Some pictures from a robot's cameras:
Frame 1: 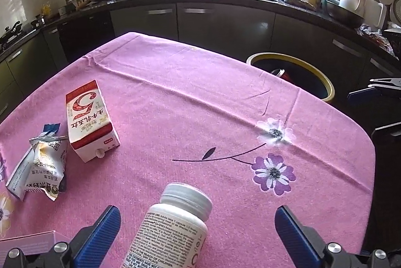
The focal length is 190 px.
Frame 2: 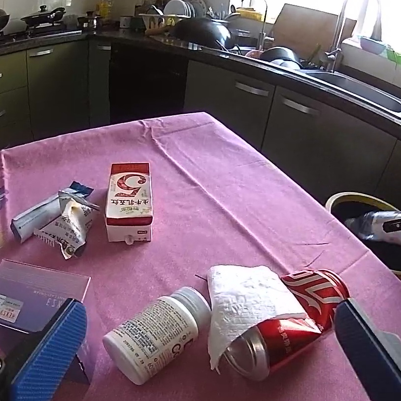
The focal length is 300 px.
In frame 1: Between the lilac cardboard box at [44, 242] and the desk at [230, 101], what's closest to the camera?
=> The lilac cardboard box.
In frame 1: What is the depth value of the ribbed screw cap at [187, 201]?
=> Roughly 12.4 centimeters.
